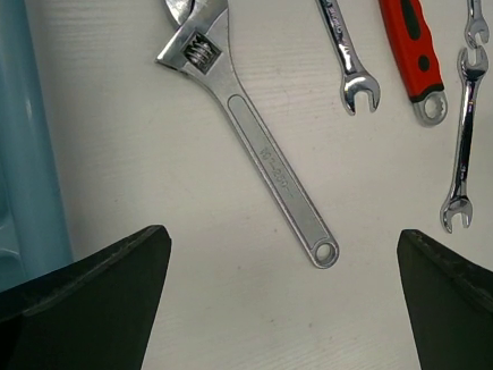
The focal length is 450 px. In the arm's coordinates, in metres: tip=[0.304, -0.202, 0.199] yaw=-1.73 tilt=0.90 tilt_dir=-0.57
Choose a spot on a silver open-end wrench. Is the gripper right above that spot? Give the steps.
Silver open-end wrench: at (356, 82)
Going straight down, the gripper lands at: (179, 190)
Gap right in the image ≈ 0.137 m
Gap up in the image ≈ 0.082 m
Image right, in the arm's axes = (cos(yaw), sin(yaw)) = (cos(-1.73), sin(-1.73)) = (-0.159, -0.987)
Image up, in the arm's axes = (-sin(yaw), cos(yaw)) = (0.987, -0.159)
Move = gap right * image right + gap up * image up = 0.137 * (-0.159, -0.987) + 0.082 * (0.987, -0.159) = (0.059, -0.148) m
Goal = tip + move = (0.304, -0.202) + (0.059, -0.148) = (0.363, -0.350) m
Length of the move = sqrt(0.059^2 + (-0.148)^2) = 0.159 m
Lined up (within 0.02 m)? 0.159 >= 0.02, so no
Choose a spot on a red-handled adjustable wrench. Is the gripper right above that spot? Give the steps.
Red-handled adjustable wrench: at (409, 34)
Going straight down, the gripper lands at: (179, 190)
Gap right in the image ≈ 0.179 m
Gap up in the image ≈ 0.121 m
Image right, in the arm's axes = (cos(yaw), sin(yaw)) = (cos(-1.73), sin(-1.73)) = (-0.159, -0.987)
Image up, in the arm's axes = (-sin(yaw), cos(yaw)) = (0.987, -0.159)
Move = gap right * image right + gap up * image up = 0.179 * (-0.159, -0.987) + 0.121 * (0.987, -0.159) = (0.091, -0.196) m
Goal = tip + move = (0.304, -0.202) + (0.091, -0.196) = (0.395, -0.398) m
Length of the move = sqrt(0.091^2 + (-0.196)^2) = 0.216 m
Lined up (within 0.02 m)? 0.216 >= 0.02, so no
